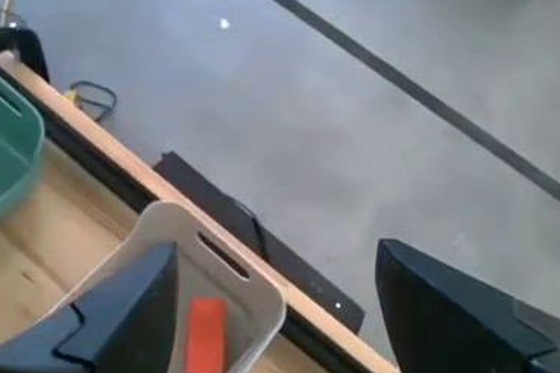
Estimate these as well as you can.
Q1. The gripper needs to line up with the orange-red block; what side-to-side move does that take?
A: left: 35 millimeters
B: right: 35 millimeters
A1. A

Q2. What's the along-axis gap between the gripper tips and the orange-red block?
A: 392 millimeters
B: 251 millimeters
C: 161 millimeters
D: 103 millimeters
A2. B

